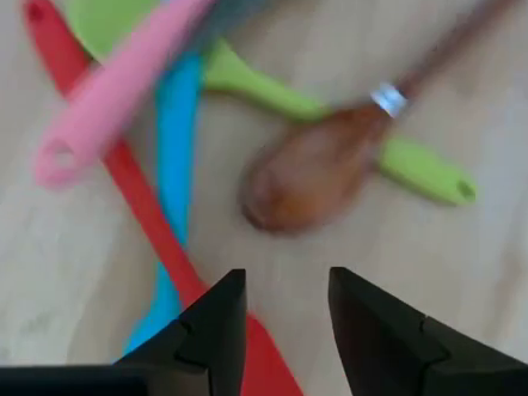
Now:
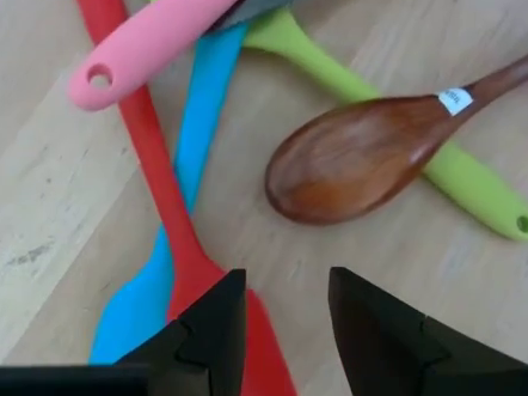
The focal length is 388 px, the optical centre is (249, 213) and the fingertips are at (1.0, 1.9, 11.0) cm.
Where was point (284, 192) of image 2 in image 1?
[261, 211]
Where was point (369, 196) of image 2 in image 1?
[333, 200]
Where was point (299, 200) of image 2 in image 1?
[274, 215]
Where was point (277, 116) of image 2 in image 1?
[241, 142]
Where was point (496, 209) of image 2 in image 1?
[439, 182]
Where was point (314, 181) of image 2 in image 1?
[284, 196]
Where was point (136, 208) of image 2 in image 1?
[131, 253]
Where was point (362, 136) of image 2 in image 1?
[316, 149]
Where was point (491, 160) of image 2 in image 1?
[427, 141]
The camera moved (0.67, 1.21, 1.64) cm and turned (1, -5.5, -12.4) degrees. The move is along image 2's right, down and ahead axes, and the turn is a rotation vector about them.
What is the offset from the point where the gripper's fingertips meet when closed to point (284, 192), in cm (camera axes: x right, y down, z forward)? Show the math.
Match in image 1: (261, 211)
Lens distortion: small
Corrected for the turn = (261, 211) rotated by (-1, 5.5, 12.4) degrees = (298, 224)
Parallax in y = 224 − 192 = 32 px
Pixels from centre = 224 − 213 = 11 px
Depth = (focal length × move down − pixels from centre × move ahead) ÷ parallax = (388 × 1.21 − 11 × 1.64) ÷ 32 = (469.48 − 18.04) ÷ 32 = 451.44 ÷ 32 = 14.1 cm
Right of the camera = (x − centre x) × depth ÷ focal length = (284 − 249) × 14.1 ÷ 388 = 1.3 cm
Down from the camera = (y − centre y) × depth ÷ focal length = (192 − 213) × 14.1 ÷ 388 = -0.8 cm
Offset = (right, down, depth) − fingertips = (1.3, -0.8, 14.1) − (1.0, 1.9, 11.0) = (0.3, -2.7, 3.1) cm
Between the fingers? no
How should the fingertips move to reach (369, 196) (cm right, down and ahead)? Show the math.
Match in image 1: (333, 200)
Lens distortion: small
Corrected for the turn = (333, 200) rotated by (-1, 5.5, 12.4) degrees = (373, 229)
Parallax in y = 229 − 196 = 33 px
Pixels from centre = 229 − 213 = 16 px
Depth = (focal length × move down − pixels from centre × move ahead) ÷ parallax = (388 × 1.21 − 16 × 1.64) ÷ 33 = (469.48 − 26.24) ÷ 33 = 443.24 ÷ 33 = 13.4 cm
Right of the camera = (x − centre x) × depth ÷ focal length = (369 − 249) × 13.4 ÷ 388 = 4.1 cm
Down from the camera = (y − centre y) × depth ÷ focal length = (196 − 213) × 13.4 ÷ 388 = -0.6 cm
Offset = (right, down, depth) − fingertips = (4.1, -0.6, 13.4) − (1.0, 1.9, 11.0) = (3.1, -2.5, 2.4) cm
Between the fingers? no
